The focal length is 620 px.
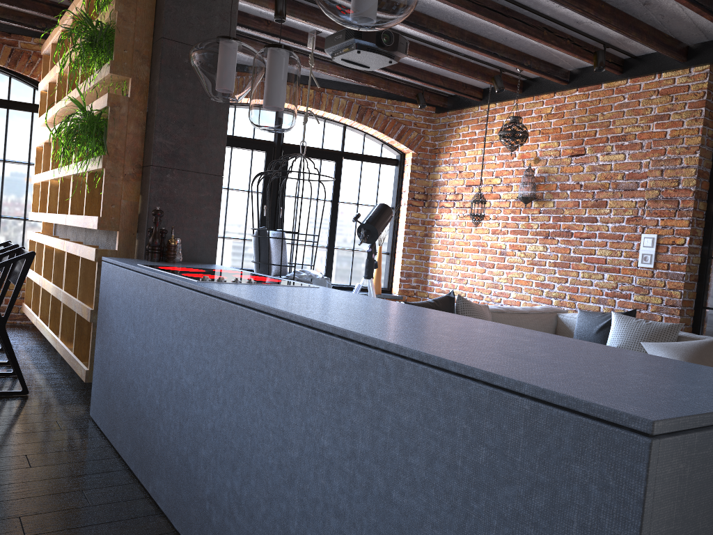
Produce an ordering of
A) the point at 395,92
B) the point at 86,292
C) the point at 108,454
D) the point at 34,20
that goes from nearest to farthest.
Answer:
the point at 108,454 → the point at 86,292 → the point at 34,20 → the point at 395,92

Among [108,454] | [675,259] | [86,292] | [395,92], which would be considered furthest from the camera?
[395,92]

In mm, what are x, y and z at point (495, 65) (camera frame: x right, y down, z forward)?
(1226, -1814, 5448)

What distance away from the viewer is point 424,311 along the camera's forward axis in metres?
1.88

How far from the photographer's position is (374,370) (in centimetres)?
122

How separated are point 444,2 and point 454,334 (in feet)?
10.2

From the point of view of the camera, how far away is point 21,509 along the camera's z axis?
2.14 m

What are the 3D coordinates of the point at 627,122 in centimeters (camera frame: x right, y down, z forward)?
(218, -120, 497)

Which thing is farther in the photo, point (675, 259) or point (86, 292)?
point (675, 259)

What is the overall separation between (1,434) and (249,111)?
6.16 feet

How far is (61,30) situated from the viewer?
188 inches

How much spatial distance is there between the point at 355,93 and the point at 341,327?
563cm

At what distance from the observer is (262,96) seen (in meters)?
2.45

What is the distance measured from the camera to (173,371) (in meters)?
2.19

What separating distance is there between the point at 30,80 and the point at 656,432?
6.31 metres

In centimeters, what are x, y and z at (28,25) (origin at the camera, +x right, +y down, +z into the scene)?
(-281, -210, 528)

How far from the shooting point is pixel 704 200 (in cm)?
459

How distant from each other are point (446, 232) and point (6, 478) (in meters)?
4.99

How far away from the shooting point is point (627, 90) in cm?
498

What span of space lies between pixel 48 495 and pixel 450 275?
191 inches

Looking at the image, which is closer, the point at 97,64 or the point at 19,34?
the point at 97,64

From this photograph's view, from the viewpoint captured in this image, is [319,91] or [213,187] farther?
[319,91]

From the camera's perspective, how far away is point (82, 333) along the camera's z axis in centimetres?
372
